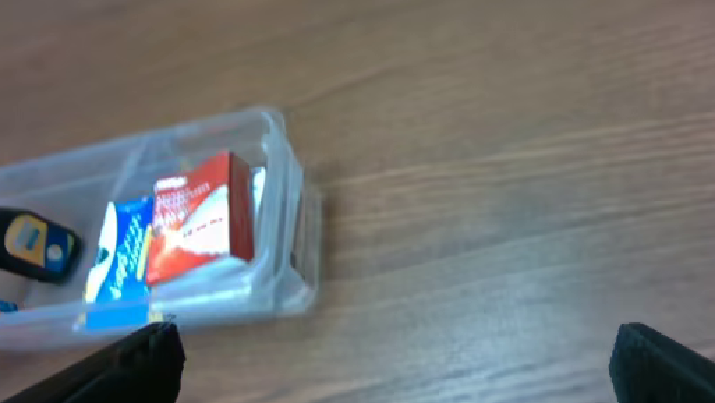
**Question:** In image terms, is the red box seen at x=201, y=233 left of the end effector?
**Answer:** yep

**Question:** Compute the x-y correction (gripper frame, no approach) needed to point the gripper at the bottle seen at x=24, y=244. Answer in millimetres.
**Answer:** left: 318 millimetres and down: 138 millimetres

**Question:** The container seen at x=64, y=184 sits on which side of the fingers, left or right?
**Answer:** left

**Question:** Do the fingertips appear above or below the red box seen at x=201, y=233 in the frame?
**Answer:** below

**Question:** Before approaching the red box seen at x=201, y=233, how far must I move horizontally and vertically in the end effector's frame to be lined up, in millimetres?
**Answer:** left: 132 millimetres and down: 91 millimetres

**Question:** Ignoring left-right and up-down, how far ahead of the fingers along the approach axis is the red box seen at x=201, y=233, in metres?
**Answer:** 0.197 metres

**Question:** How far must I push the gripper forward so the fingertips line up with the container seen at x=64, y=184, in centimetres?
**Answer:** 28.0 centimetres

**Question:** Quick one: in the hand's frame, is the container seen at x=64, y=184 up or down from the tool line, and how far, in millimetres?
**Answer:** down: 93 millimetres

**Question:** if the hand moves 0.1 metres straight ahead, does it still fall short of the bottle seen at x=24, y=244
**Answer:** yep

